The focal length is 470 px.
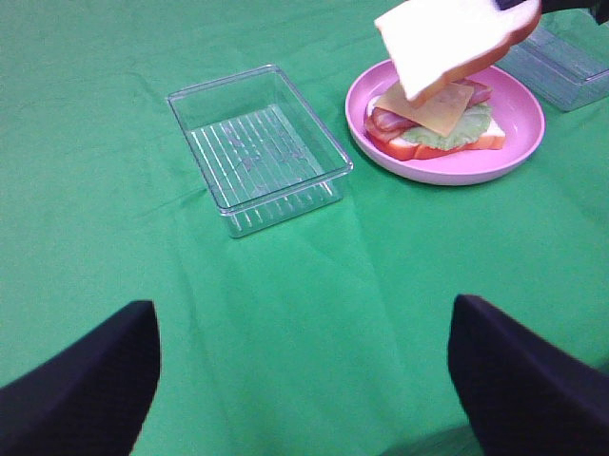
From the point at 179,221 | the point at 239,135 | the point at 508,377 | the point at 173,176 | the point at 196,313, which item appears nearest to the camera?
the point at 508,377

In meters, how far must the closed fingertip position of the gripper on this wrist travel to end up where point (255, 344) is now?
0.269

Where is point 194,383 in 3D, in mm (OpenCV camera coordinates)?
(-82, 133, 357)

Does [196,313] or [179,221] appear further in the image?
[179,221]

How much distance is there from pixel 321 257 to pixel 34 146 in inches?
13.96

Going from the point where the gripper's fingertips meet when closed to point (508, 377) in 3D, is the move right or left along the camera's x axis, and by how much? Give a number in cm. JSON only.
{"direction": "right", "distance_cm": 4.0}

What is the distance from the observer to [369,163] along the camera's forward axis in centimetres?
50.5

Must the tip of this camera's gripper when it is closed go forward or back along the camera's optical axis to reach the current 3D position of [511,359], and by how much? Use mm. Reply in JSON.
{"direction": "back", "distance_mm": 30}

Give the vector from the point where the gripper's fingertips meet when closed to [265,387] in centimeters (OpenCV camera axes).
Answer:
(-2.8, 10.3, 23.3)

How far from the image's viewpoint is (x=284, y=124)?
0.550m

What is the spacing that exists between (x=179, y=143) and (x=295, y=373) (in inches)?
11.64

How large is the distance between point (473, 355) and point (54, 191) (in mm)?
485

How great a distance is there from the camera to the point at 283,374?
14.16 inches

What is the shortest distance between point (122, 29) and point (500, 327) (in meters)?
0.730

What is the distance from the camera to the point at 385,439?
1.082ft

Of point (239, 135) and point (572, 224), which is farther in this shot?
point (239, 135)

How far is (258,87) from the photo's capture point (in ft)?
1.817

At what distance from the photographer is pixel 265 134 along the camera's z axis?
540 millimetres

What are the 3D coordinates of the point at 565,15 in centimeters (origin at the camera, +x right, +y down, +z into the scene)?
(38.1, -27.9, 68.8)

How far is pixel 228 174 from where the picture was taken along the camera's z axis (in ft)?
1.636

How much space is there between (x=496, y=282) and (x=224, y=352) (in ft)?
0.778

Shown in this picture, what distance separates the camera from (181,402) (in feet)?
1.142

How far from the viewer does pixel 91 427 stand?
85 mm

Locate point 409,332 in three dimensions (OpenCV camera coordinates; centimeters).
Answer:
(8.6, 10.1, 38.0)

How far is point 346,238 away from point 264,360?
0.137 metres

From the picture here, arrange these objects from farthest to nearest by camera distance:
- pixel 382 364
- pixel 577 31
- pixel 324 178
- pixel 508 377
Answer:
pixel 577 31
pixel 324 178
pixel 382 364
pixel 508 377
